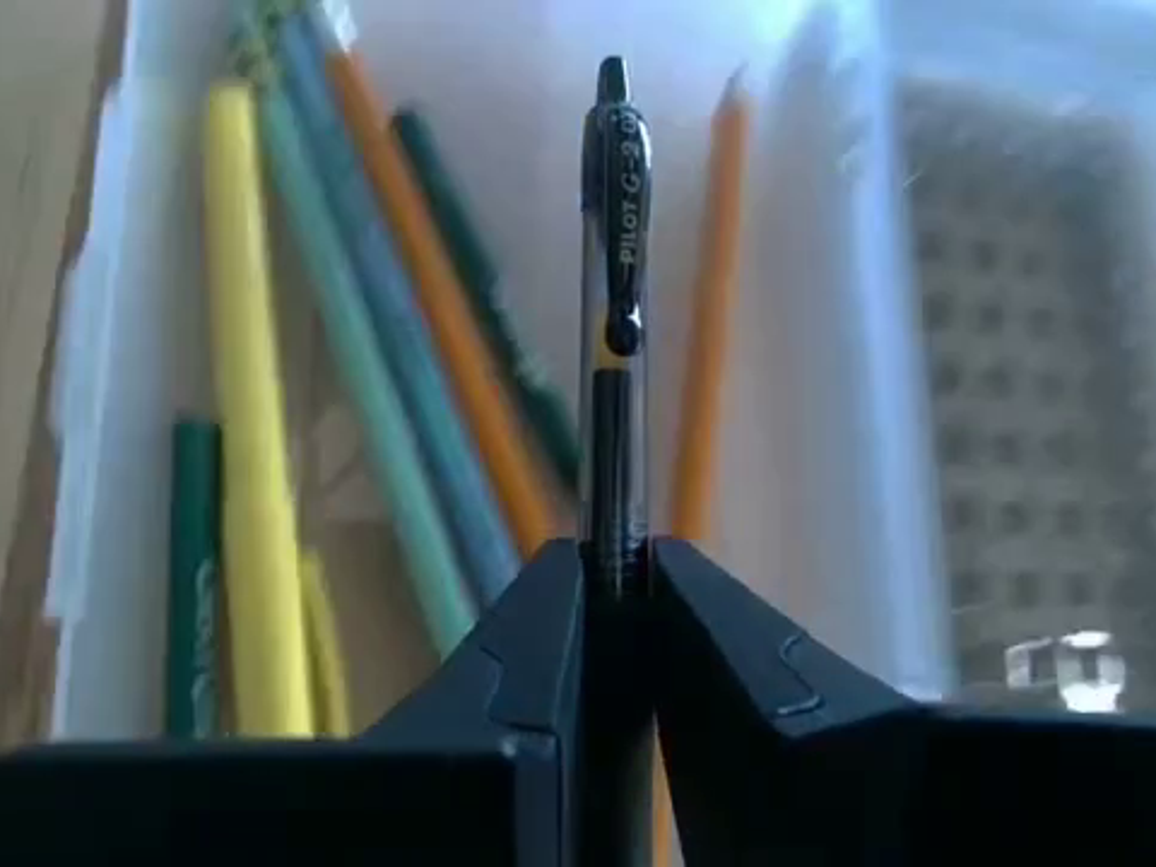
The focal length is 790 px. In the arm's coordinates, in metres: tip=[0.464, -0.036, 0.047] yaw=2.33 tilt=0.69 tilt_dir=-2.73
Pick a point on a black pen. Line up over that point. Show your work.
Black pen: pixel (617, 266)
Where the gripper would land: (523, 590)
Error right in the image ≈ -0.006 m (measured parallel to the ground, though from here the point appears right of the landing spot)
Error up in the image ≈ 0.035 m
Image right, in the arm's axes = (cos(yaw), sin(yaw)) = (cos(2.33), sin(2.33)) = (-0.688, 0.725)
Image up, in the arm's axes = (-sin(yaw), cos(yaw)) = (-0.725, -0.688)
Move = error right × image right + error up × image up = -0.006 × (-0.688, 0.725) + 0.035 × (-0.725, -0.688) = (-0.021, -0.028) m
New position = tip + move = (0.464, -0.036) + (-0.021, -0.028) = (0.443, -0.064) m
Length of the move = √((-0.021)² + (-0.028)²) = 0.035 m
Already lined up (within 0.02 m)? 0.035 ≥ 0.02, so no
